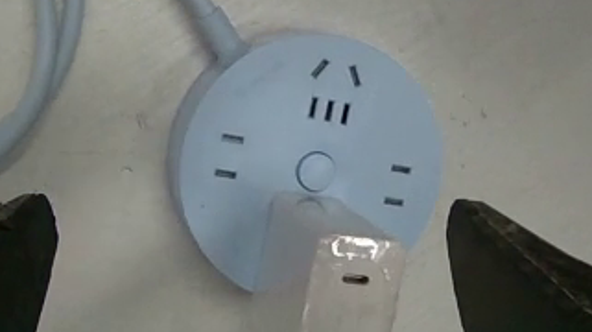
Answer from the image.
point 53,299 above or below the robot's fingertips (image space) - Below.
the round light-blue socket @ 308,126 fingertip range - 11.6 cm.
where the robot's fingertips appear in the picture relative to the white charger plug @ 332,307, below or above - Above.
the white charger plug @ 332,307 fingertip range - 7.5 cm.
